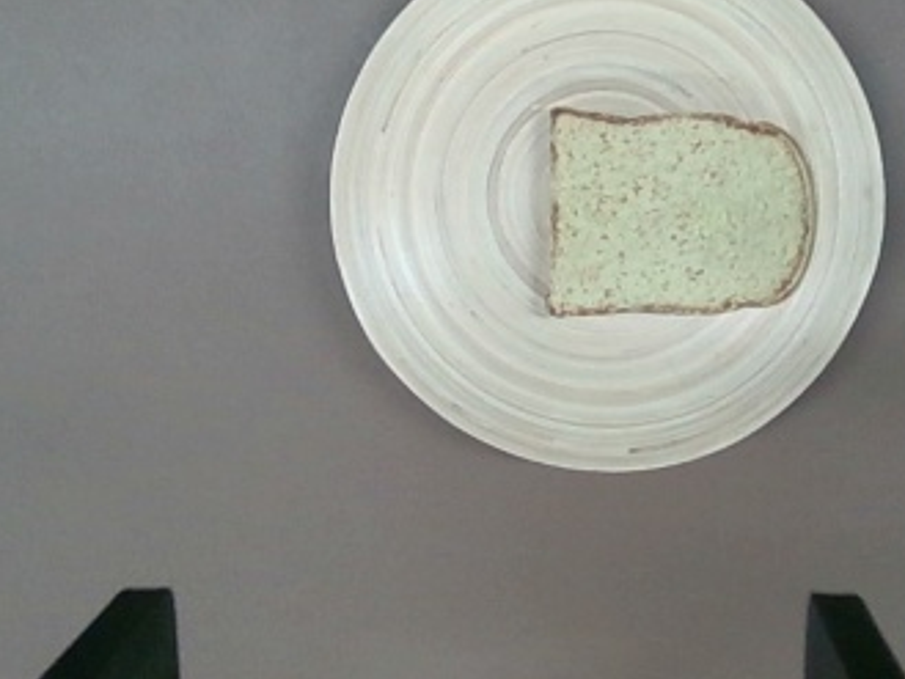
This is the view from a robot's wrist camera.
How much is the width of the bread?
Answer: 5.6 in.
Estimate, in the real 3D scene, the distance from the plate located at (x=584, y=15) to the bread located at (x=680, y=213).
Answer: 4.8 in.
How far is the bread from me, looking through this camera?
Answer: 23.2 in.
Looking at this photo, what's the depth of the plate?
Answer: 23.2 in.
